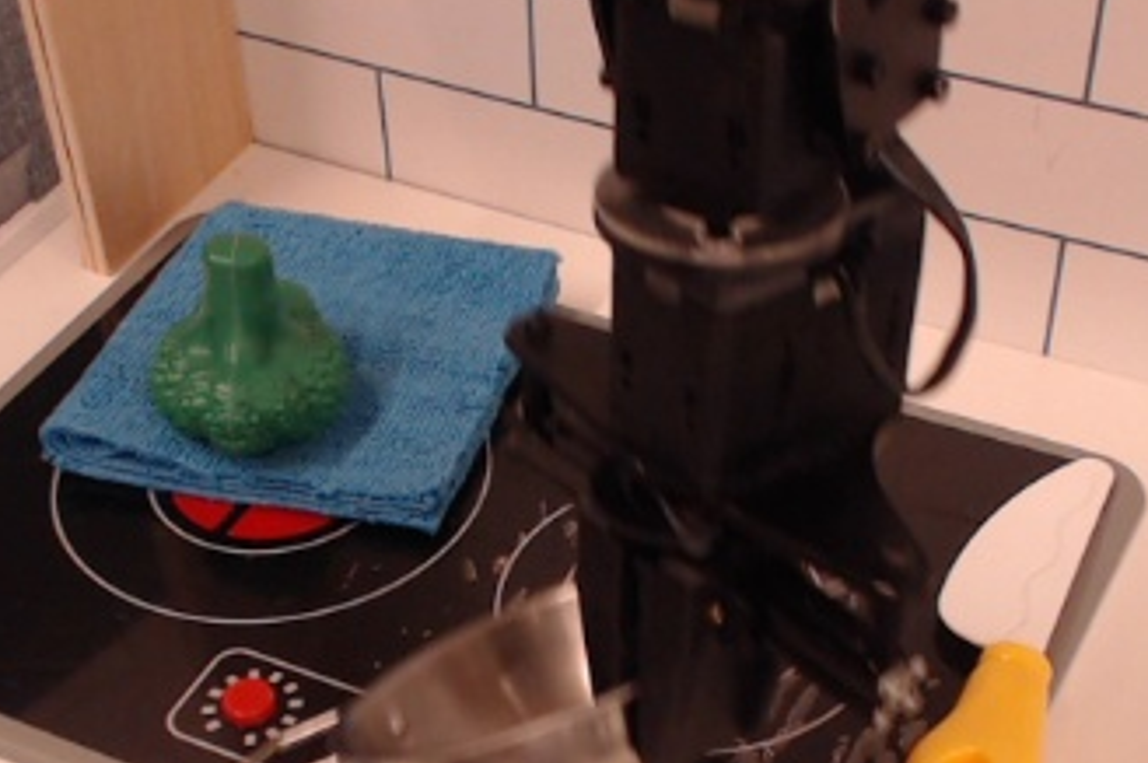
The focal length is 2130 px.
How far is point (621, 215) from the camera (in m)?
0.327
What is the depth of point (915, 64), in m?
0.328
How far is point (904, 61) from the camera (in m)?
0.324
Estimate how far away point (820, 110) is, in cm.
31.9
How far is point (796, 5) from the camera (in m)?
0.306
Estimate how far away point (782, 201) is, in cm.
32.3
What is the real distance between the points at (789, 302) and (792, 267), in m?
0.013
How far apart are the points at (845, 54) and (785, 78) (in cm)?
1.0
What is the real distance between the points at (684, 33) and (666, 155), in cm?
2.0
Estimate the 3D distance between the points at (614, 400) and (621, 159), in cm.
4.8
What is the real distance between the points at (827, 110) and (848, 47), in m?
0.015
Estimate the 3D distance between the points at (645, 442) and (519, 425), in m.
0.053
